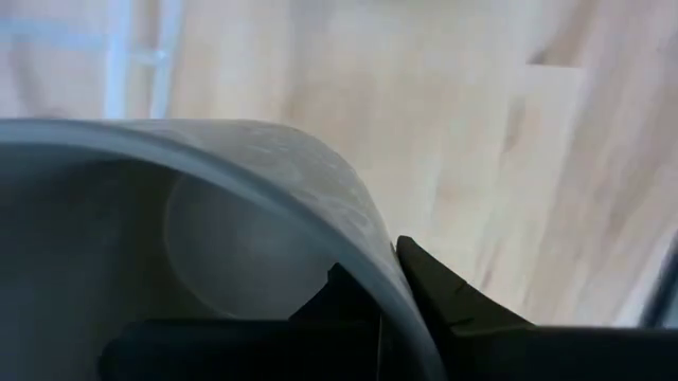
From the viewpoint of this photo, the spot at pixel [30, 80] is 28.9 cm away.
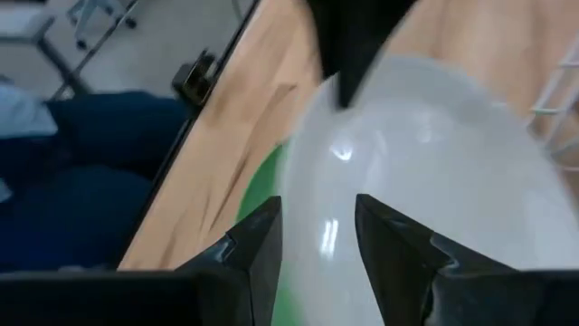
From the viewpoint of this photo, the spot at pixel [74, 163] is 68.1 cm away.
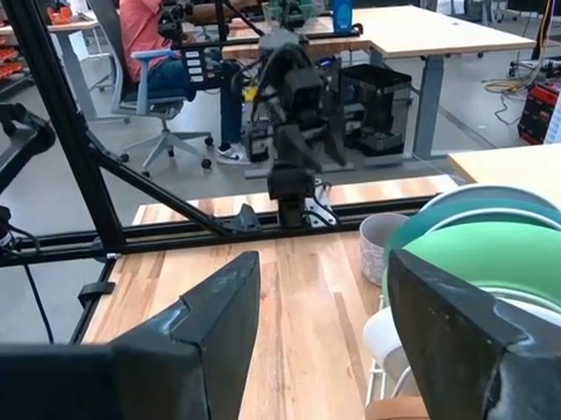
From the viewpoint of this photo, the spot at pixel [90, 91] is 365.0 cm away.
